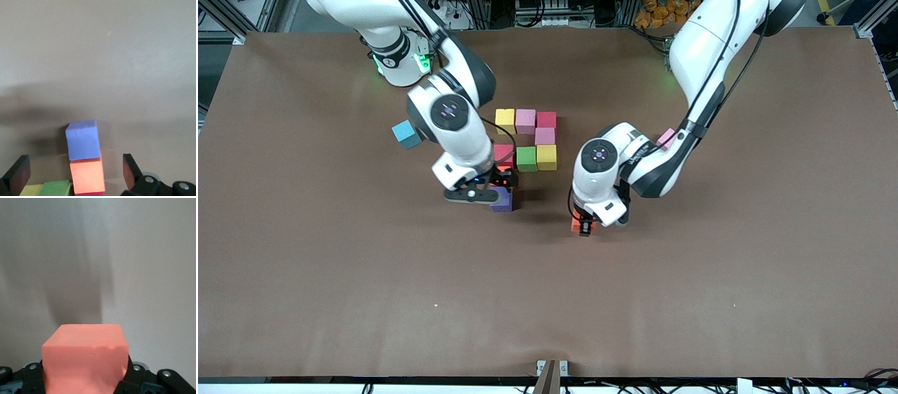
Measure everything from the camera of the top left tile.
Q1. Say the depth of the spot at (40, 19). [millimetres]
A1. approximately 328 mm

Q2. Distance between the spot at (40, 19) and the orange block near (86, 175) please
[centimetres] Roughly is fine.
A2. approximately 33 cm

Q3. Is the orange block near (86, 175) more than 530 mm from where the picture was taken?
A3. no

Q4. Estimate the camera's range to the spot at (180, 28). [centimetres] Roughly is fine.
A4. approximately 34 cm

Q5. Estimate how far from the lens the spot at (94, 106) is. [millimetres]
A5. approximately 344 mm

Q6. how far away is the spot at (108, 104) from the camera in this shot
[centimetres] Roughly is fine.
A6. approximately 34 cm

